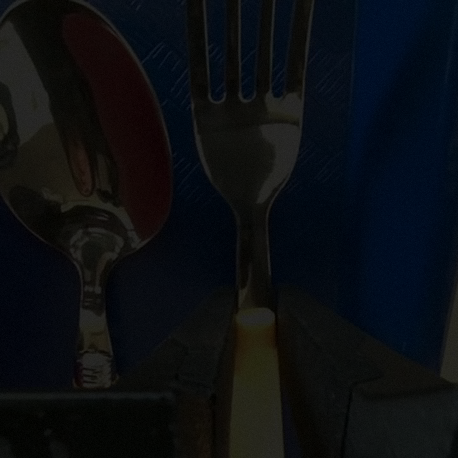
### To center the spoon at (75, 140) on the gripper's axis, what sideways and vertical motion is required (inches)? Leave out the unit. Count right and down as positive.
(-1.8, -1.6)

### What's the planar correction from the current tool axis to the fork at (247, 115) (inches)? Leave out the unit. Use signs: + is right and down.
(-0.1, -1.8)

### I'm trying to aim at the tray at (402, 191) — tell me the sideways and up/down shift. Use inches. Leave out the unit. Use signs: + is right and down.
(+1.2, -1.2)

